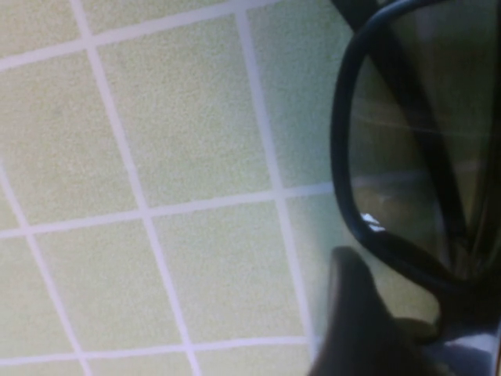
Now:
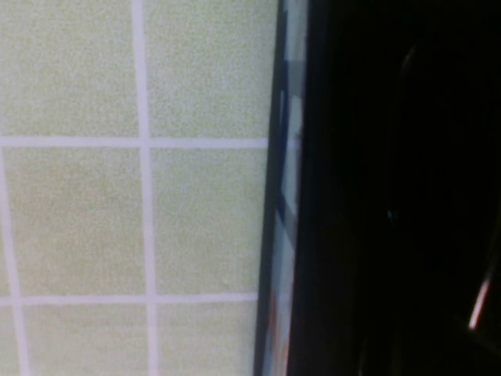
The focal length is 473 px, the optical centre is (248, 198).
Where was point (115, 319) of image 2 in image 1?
out of view
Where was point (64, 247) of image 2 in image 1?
out of view
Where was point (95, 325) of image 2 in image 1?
out of view
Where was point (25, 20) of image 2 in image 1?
out of view
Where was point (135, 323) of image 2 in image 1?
out of view
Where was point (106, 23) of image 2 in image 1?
out of view
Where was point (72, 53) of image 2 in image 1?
out of view
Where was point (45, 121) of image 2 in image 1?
out of view
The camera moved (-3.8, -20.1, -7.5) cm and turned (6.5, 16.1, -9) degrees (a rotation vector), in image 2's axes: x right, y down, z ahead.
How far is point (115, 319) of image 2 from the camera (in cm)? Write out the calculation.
Same point in image 1: out of view, so can't triangulate
Estimated depth ≈ 14.5 cm
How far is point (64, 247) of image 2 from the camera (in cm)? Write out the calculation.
Same point in image 1: out of view, so can't triangulate
Estimated depth ≈ 13.8 cm
